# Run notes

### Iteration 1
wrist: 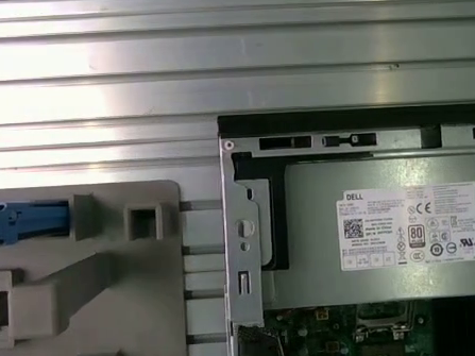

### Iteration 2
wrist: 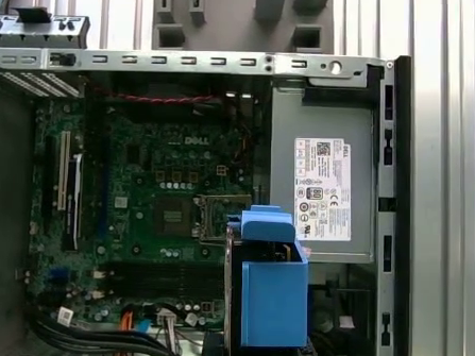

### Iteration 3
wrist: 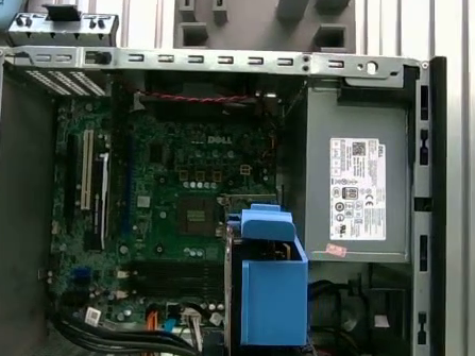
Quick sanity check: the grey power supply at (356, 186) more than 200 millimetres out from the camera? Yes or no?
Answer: yes
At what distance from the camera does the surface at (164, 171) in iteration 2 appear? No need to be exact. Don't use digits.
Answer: four hundred fifty-seven millimetres
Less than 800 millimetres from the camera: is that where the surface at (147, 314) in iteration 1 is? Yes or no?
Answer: yes
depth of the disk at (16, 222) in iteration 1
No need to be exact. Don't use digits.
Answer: two hundred fifty millimetres
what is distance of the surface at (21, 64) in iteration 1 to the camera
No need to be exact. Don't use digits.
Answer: three hundred seventy-eight millimetres
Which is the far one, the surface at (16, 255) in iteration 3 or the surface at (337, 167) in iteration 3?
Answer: the surface at (16, 255) in iteration 3
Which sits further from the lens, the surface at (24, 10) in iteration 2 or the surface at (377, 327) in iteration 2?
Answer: the surface at (24, 10) in iteration 2
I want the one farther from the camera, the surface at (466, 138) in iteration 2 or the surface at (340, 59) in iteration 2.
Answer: the surface at (466, 138) in iteration 2
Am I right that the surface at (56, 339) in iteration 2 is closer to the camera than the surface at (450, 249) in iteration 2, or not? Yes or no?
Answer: yes
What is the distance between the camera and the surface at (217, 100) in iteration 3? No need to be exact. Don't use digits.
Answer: three hundred fourteen millimetres
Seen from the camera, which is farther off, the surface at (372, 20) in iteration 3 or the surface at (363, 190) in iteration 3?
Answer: the surface at (372, 20) in iteration 3
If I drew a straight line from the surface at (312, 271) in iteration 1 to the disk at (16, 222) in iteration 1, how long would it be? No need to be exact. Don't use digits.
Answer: one hundred seventy-six millimetres
